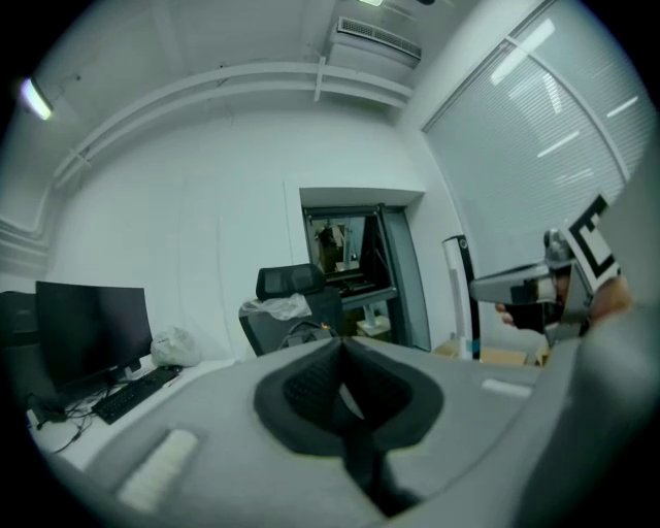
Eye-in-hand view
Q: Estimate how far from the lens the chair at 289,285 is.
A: It's 79.1 centimeters away.
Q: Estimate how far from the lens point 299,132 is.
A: It's 116.9 centimeters away.
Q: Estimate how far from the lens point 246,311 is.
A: It's 61.9 centimeters away.
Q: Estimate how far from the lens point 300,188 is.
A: It's 108.0 centimeters away.
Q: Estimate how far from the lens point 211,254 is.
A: It's 88.4 centimeters away.
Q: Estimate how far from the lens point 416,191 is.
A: It's 136.5 centimeters away.
